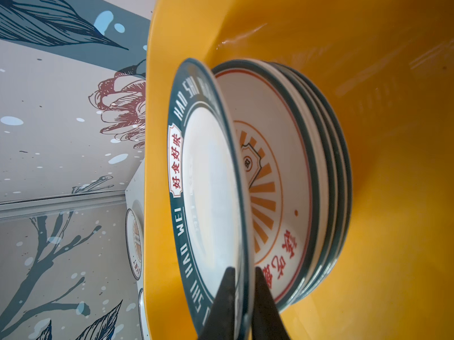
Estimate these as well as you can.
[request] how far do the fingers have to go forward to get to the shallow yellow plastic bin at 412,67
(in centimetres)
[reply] Approx. 4.6 centimetres.
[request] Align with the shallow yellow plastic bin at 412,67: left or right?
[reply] Looks like right.
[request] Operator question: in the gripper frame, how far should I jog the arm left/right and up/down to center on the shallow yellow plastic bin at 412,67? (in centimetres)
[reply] It's 8.8 centimetres to the right and 8.6 centimetres up.
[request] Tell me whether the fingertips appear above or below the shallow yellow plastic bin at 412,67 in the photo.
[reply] The fingertips appear below the shallow yellow plastic bin at 412,67 in the photo.
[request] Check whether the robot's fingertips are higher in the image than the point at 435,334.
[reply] Yes.
